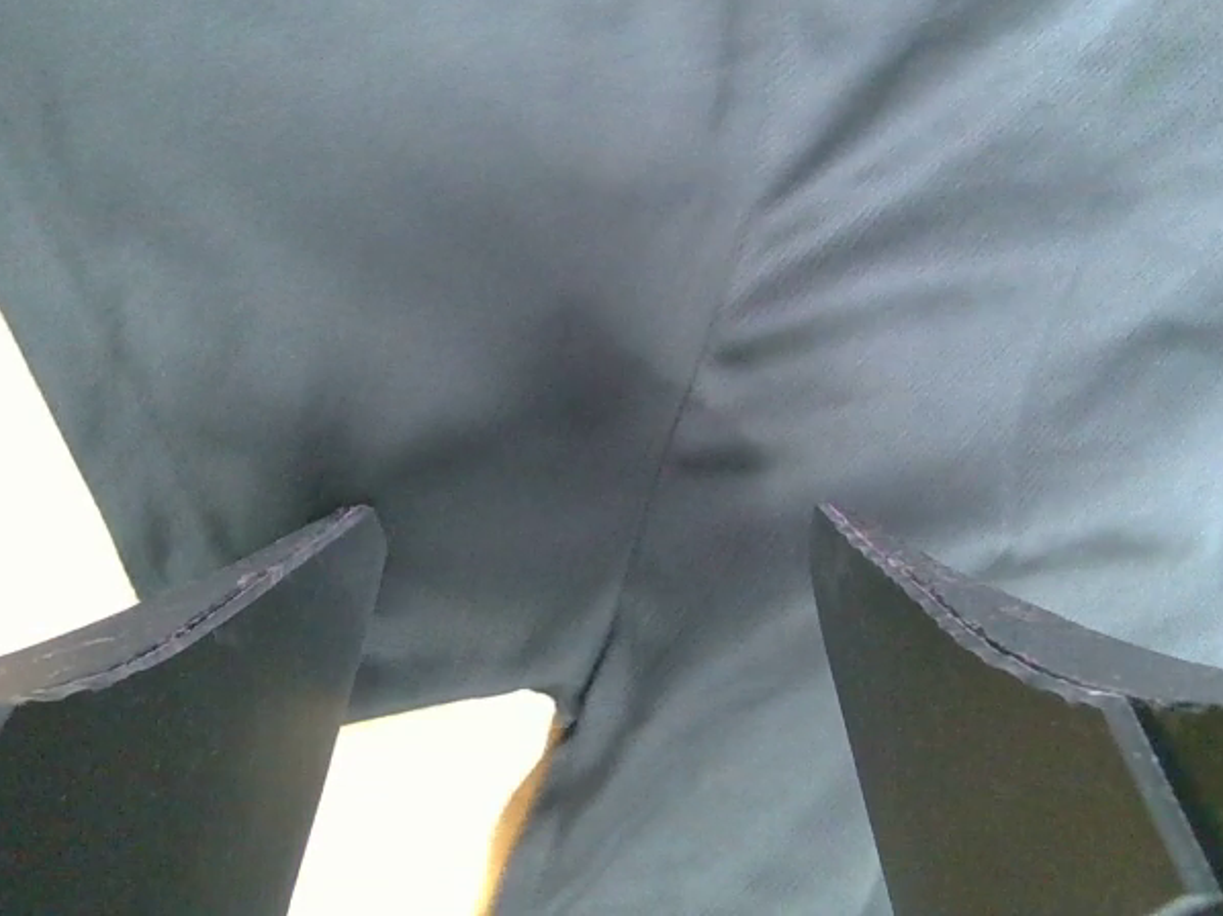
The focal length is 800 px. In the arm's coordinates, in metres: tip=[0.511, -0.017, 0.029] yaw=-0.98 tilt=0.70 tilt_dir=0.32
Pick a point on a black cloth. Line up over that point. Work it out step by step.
Black cloth: pixel (602, 252)
Going straight down, the gripper lands at: (583, 509)
Gap right in the picture ~ 0.004 m
Gap up in the picture ~ 0.049 m
Picture right, in the arm's axes = (cos(yaw), sin(yaw)) = (cos(-0.98), sin(-0.98)) = (0.557, -0.830)
Picture up, in the arm's axes = (-sin(yaw), cos(yaw)) = (0.830, 0.557)
Move = gap right * picture right + gap up * picture up = 0.004 * (0.557, -0.830) + 0.049 * (0.830, 0.557) = (0.043, 0.024) m
Goal = tip + move = (0.511, -0.017) + (0.043, 0.024) = (0.554, 0.007) m
Distance to move = sqrt(0.043**2 + 0.024**2) = 0.049 m
Lined up before moving (within 0.02 m)? 0.049 >= 0.02, so no
